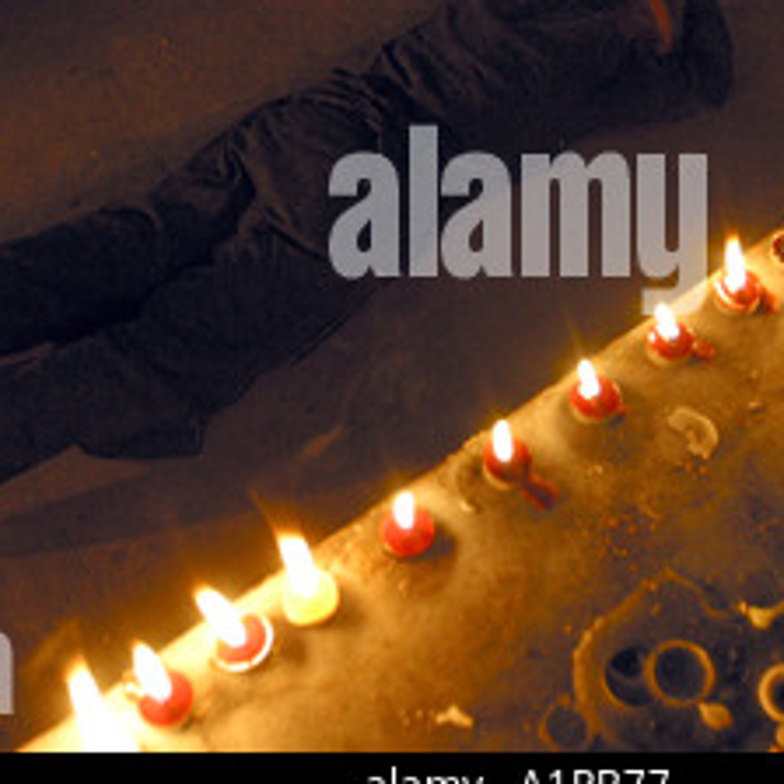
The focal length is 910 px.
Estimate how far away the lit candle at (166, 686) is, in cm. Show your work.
Edges: (152, 648), (152, 725)
Real size ≈ 18.2 cm
Size in the image = 725 - 648 = 77 px
Depth = focal length × real size / size in the image = 910 × 18.2 / 77 = 215.1 cm
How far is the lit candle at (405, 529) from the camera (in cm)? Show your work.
Edges: (407, 492), (407, 559)
Real size ≈ 17.9 cm
Size in the image = 559 - 492 = 67 px
Depth = focal length × real size / size in the image = 910 × 17.9 / 67 = 243.1 cm
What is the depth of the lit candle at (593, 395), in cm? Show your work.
Edges: (589, 359), (589, 423)
Real size ≈ 18.9 cm
Size in the image = 423 - 359 = 64 px
Depth = focal length × real size / size in the image = 910 × 18.9 / 64 = 268.7 cm
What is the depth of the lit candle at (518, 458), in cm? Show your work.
Edges: (491, 426), (552, 505)
Real size ≈ 28.2 cm
Size in the image = √((552 - 491)² + (505 - 426)²) = 100 px
Depth = focal length × real size / size in the image = 910 × 28.2 / 100 = 256.6 cm
